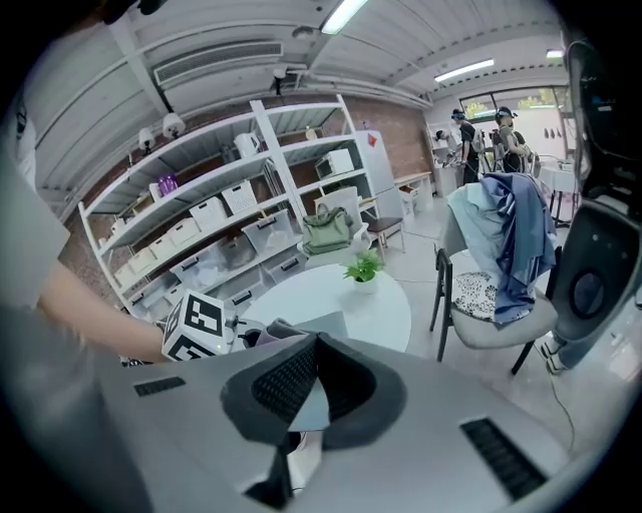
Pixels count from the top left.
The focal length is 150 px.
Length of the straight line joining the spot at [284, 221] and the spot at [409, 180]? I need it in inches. 89.3 in.
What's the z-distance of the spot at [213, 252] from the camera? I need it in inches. 43.1 in.
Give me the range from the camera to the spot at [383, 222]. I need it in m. 1.589 m.
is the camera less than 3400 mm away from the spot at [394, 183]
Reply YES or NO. YES.
